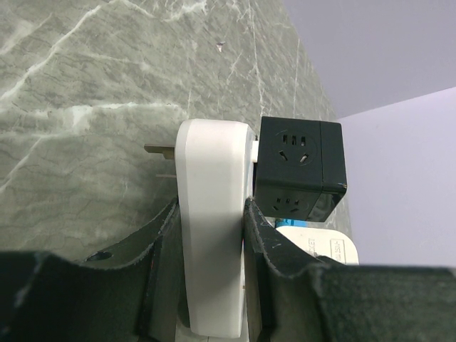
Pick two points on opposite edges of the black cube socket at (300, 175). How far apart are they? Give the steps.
Physical size ≈ 7.4 cm
Edges: (297, 219), (306, 120)
Size in pixels = √((306 − 297)² + (219 − 120)²) = 99 px
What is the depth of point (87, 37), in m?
0.154
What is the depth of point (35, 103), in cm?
12.5
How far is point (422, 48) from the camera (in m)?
0.621
